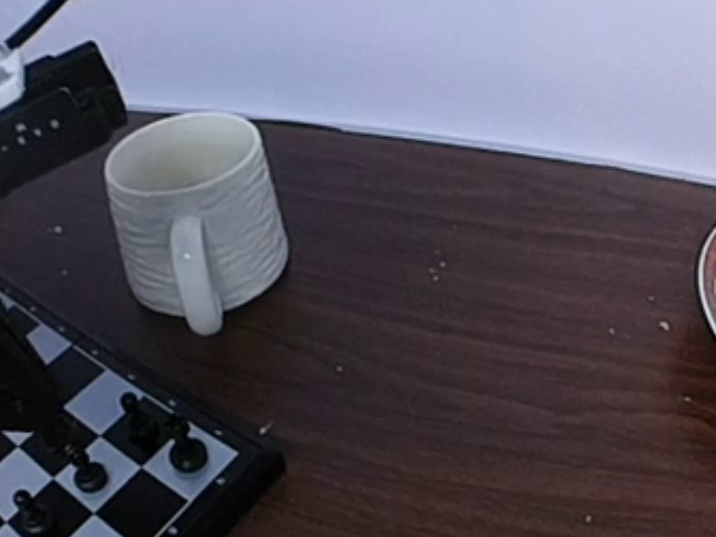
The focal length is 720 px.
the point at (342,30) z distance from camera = 554 millimetres
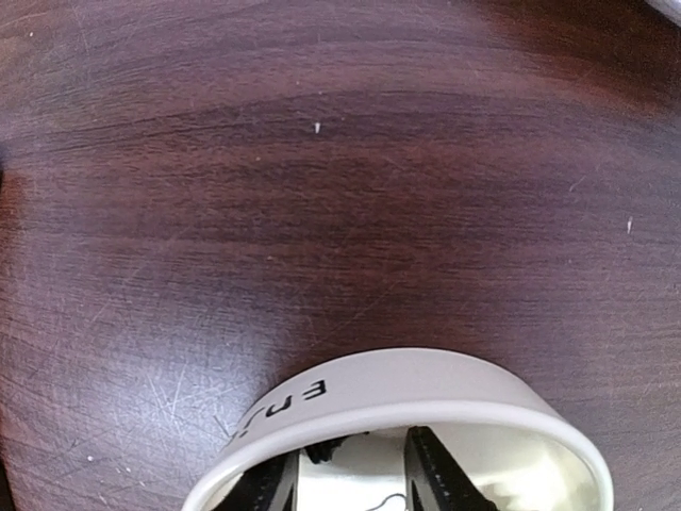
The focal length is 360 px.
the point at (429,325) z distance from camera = 101 millimetres
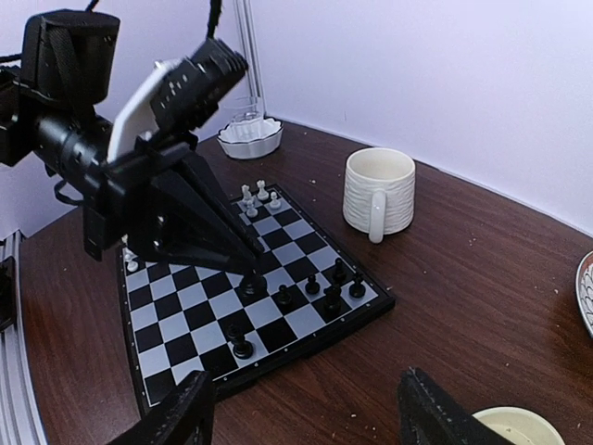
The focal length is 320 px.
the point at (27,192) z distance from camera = 483 millimetres
